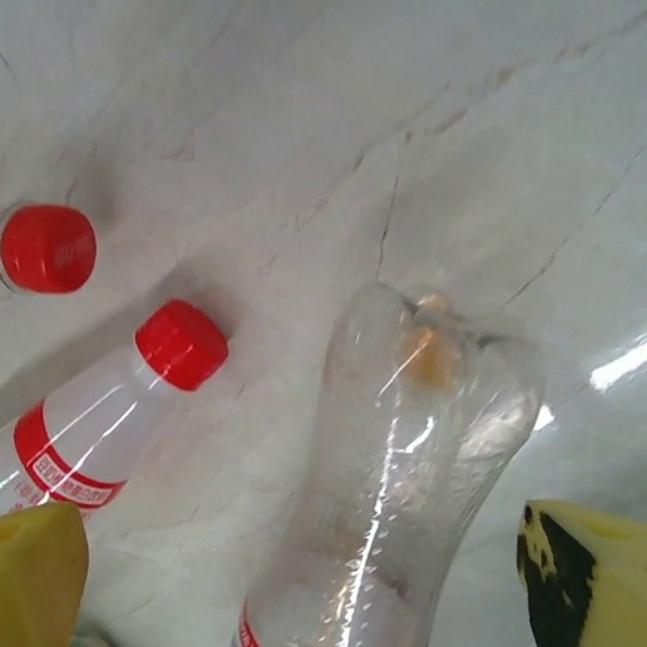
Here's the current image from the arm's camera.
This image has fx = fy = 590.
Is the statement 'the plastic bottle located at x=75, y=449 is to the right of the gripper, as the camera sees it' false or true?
false
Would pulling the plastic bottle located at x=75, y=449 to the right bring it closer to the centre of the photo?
yes
